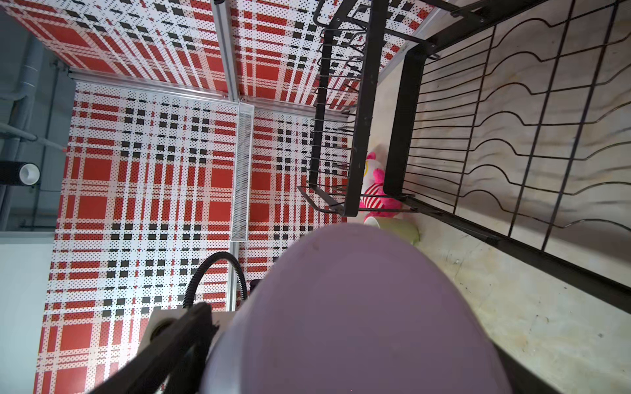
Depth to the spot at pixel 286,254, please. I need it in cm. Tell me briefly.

Around 6.0 centimeters.

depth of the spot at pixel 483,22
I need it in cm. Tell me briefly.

Looks like 32.2 centimeters.

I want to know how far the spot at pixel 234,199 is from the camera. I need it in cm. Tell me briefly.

I'd say 79.1 centimeters.

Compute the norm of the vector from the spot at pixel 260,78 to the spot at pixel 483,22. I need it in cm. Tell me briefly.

Around 63.1 centimeters.

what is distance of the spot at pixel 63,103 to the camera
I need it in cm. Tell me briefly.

69.2 centimeters.

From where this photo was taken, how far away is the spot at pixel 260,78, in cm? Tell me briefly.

About 75.4 centimeters.

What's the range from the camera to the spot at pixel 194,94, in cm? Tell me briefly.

It's 80.7 centimeters away.

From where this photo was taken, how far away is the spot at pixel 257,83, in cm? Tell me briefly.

It's 78.1 centimeters away.

